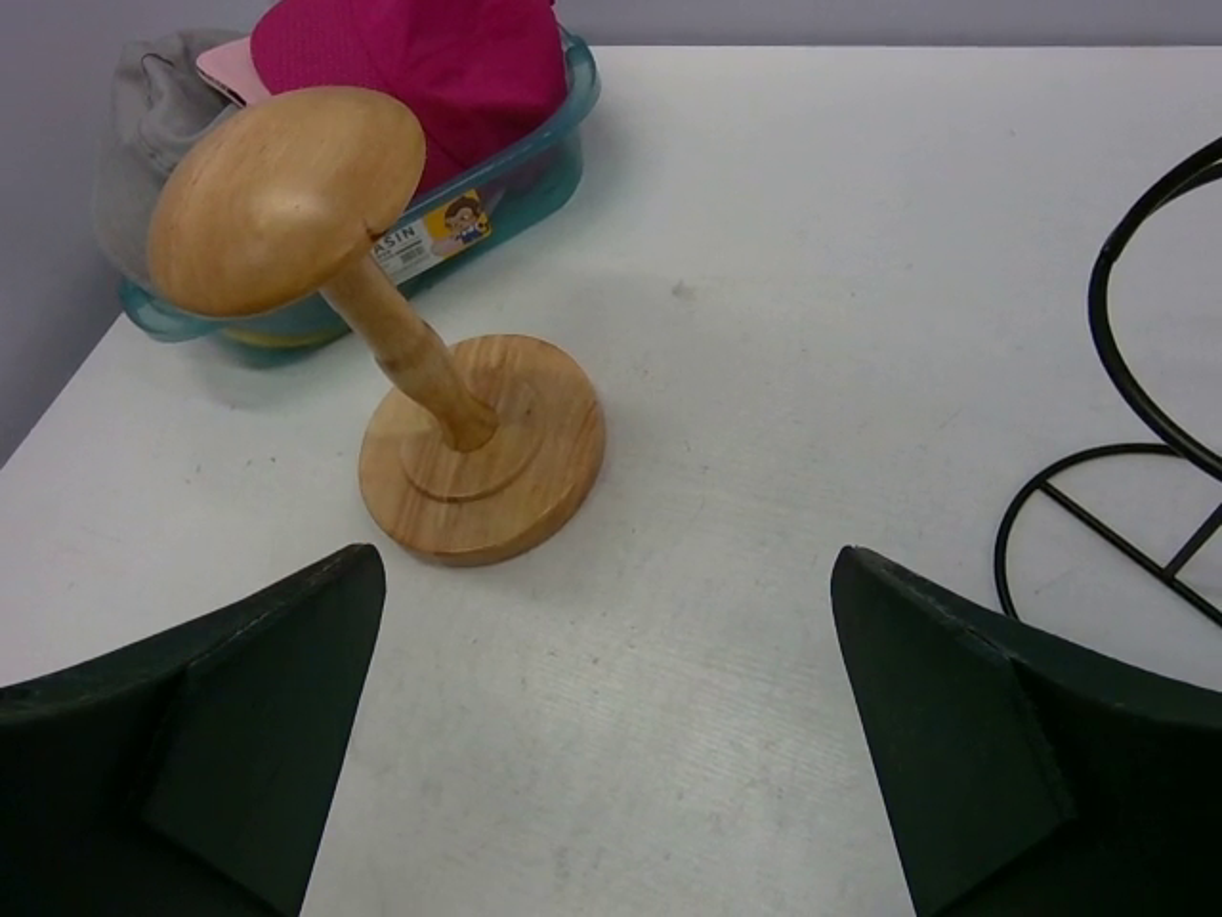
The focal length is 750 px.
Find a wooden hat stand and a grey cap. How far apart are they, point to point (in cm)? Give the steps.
Wooden hat stand: pixel (482, 453), depth ≈ 44.1 cm
Grey cap: pixel (163, 106), depth ≈ 44.1 cm
Difference across the image ≈ 28.1 cm
Depth difference = 44.1 − 44.1 = 0.0 cm
Total distance = √(difference across the image² + depth difference²) = √(28.1² + 0.0²) = 28.1 cm
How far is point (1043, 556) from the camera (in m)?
0.36
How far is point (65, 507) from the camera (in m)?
0.55
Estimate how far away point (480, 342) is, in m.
0.49
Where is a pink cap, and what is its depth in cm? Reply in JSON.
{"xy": [472, 65], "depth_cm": 49.0}
